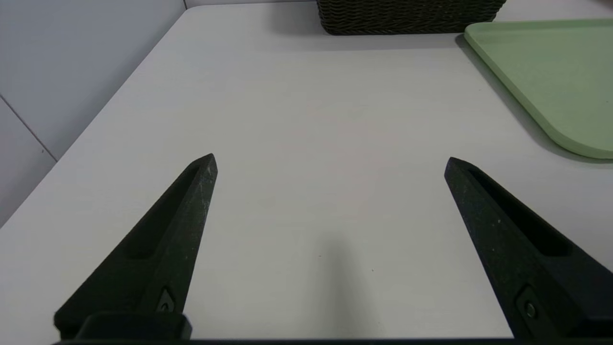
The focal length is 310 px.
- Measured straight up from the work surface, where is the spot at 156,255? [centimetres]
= 10.9
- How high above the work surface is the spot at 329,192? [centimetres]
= 0.0
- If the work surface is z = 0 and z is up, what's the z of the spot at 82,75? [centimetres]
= 3.1
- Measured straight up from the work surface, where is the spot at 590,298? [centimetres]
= 10.7
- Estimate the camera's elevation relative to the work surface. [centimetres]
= 17.3
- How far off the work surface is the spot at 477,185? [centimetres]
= 9.8
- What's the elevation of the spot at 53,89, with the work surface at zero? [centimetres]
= 3.8
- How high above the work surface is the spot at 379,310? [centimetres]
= 0.0
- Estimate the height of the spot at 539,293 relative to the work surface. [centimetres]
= 10.0
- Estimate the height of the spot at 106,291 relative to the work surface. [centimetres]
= 11.2
